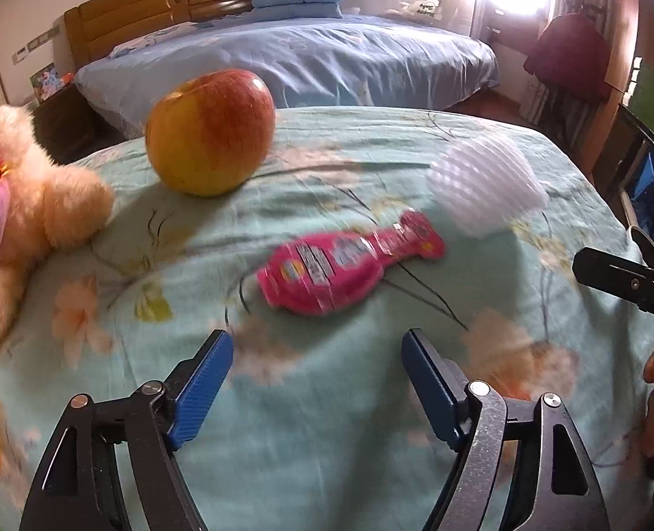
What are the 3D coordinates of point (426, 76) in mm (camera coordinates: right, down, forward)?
(242, -444, 519)

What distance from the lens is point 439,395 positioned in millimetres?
78

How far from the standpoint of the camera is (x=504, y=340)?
12.3 centimetres

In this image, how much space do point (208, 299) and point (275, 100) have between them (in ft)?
0.853

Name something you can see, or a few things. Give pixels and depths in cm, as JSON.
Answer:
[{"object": "pink wrapper", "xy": [345, 271], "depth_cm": 13.0}]

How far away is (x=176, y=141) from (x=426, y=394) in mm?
173

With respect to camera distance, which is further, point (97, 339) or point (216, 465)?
point (97, 339)

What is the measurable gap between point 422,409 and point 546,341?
88 mm

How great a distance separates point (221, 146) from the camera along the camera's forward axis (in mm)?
140

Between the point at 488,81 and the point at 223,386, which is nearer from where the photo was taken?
the point at 223,386

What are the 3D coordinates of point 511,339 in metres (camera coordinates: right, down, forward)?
(0.099, 0.040, 0.123)

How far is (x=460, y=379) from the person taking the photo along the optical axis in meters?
0.080

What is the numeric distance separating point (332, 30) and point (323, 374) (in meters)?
0.539

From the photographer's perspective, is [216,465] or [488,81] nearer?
[216,465]

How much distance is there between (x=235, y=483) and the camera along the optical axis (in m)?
0.082

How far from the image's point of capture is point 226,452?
90 millimetres

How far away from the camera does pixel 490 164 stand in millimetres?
135

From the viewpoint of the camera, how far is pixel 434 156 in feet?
0.706
